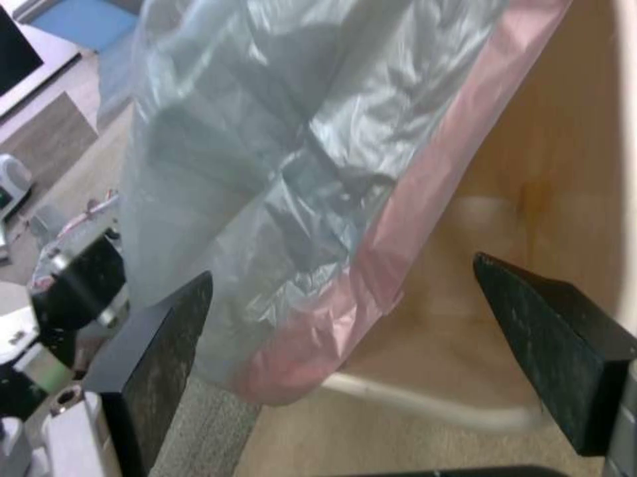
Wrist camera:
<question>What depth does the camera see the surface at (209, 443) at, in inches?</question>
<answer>23.8 inches</answer>
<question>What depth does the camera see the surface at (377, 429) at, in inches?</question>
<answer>20.7 inches</answer>
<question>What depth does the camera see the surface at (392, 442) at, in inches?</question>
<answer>19.9 inches</answer>
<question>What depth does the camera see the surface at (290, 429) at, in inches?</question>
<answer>22.7 inches</answer>
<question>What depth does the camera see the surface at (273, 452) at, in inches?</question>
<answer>22.1 inches</answer>
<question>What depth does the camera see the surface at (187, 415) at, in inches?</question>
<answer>25.8 inches</answer>
